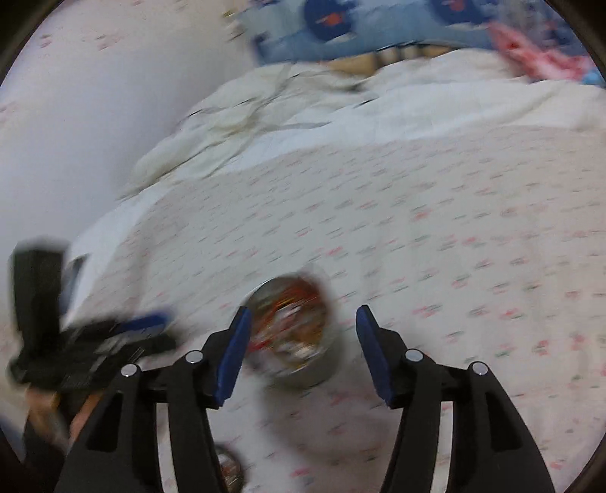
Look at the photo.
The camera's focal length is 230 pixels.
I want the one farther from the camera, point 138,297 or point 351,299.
point 138,297

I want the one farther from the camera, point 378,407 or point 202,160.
point 202,160

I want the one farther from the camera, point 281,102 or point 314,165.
point 281,102

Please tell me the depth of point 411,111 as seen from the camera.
352 millimetres

